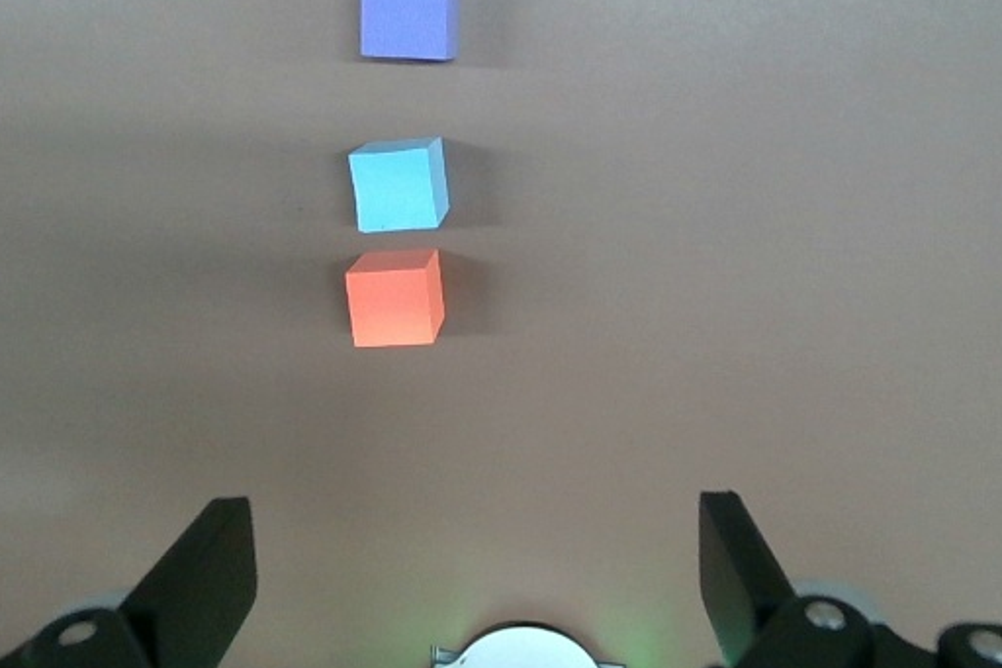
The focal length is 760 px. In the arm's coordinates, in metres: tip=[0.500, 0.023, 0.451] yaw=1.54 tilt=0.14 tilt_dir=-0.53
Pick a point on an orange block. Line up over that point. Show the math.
Orange block: pixel (394, 285)
Going straight down, the gripper lands at: (545, 170)
Gap right in the picture ≈ -0.112 m
Gap up in the picture ≈ -0.077 m
Picture right, in the arm's axes = (cos(yaw), sin(yaw)) = (cos(1.54), sin(1.54)) = (0.031, 1.000)
Picture up, in the arm's axes = (-sin(yaw), cos(yaw)) = (-1.000, 0.031)
Move = gap right × picture right + gap up × picture up = -0.112 × (0.031, 1.000) + (-0.077) × (-1.000, 0.031) = (0.074, -0.114) m
Target = tip + move = (0.500, 0.023) + (0.074, -0.114) = (0.574, -0.091) m
Length of the move = √(0.074² + (-0.114)²) = 0.136 m
Lined up before moving (within 0.02 m)? 0.136 ≥ 0.02, so no
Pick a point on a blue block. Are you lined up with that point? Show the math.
Blue block: pixel (408, 2)
Going straight down, the gripper lands at: (545, 170)
Gap right in the picture ≈ -0.090 m
Gap up in the picture ≈ 0.126 m
Picture right, in the arm's axes = (cos(yaw), sin(yaw)) = (cos(1.54), sin(1.54)) = (0.031, 1.000)
Picture up, in the arm's axes = (-sin(yaw), cos(yaw)) = (-1.000, 0.031)
Move = gap right × picture right + gap up × picture up = -0.090 × (0.031, 1.000) + 0.126 × (-1.000, 0.031) = (-0.129, -0.086) m
Target = tip + move = (0.500, 0.023) + (-0.129, -0.086) = (0.371, -0.063) m
Length of the move = √((-0.129)² + (-0.086)²) = 0.155 m
Lined up (within 0.02 m)? 0.155 ≥ 0.02, so no
